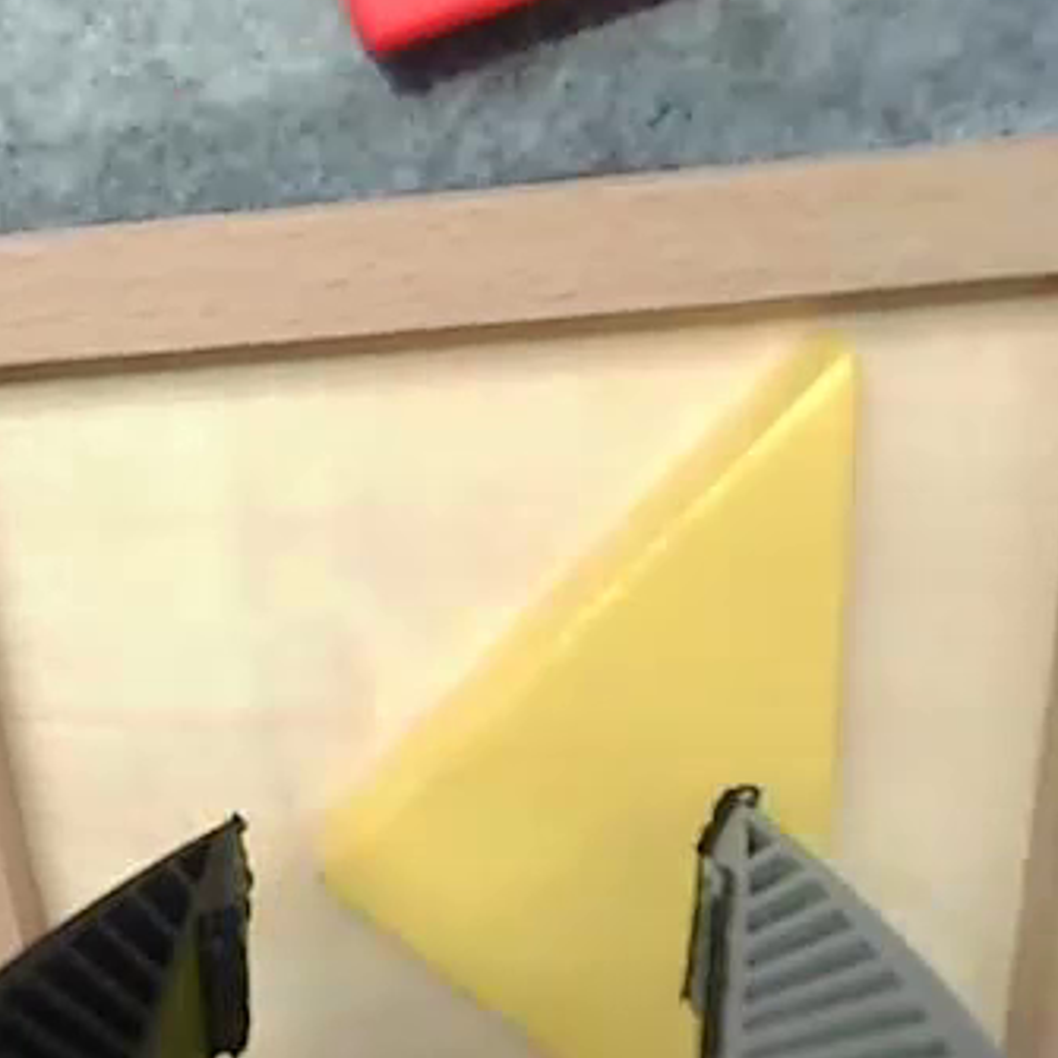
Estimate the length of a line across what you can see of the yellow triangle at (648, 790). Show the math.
True size ≈ 5.9 cm
Opposite edges: (486, 1006), (851, 521)
Size in the image = √((851 − 486)² + (1006 − 521)²) = 607 px
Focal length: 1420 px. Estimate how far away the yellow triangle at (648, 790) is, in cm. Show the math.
Depth = focal length × true size / size in the image = 1420 × 5.9 / 607 = 13.8 cm
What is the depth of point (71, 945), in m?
0.11
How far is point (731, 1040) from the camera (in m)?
0.10
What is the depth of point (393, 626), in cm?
13.5
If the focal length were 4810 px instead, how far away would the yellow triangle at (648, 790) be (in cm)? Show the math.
Depth = focal length × true size / size in the image = 4810 × 5.9 / 607 = 46.8 cm
